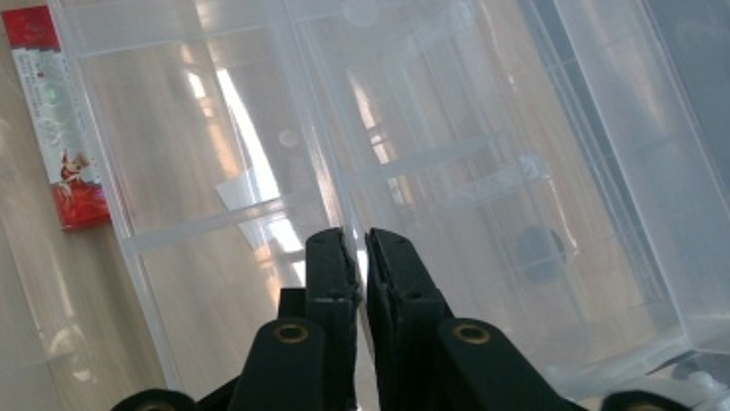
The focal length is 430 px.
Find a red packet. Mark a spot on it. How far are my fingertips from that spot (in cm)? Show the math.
Where the fingertips would meet: at (350, 269), depth ≈ 11.2 cm
Red packet: at (30, 34), depth ≈ 27.7 cm
Forward = object depth - fingertip depth = 27.7 - 11.2 = 16.5 cm
Right of the fingertips ≈ -19.5 cm
Down from the fingertips ≈ -14.1 cm
Total distance = √(forward² + right² + down²) = √(16.5² + (-19.5)² + (-14.1)²) = 29.2 cm
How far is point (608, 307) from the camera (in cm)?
33.7
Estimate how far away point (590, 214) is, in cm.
35.8
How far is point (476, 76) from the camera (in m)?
0.34
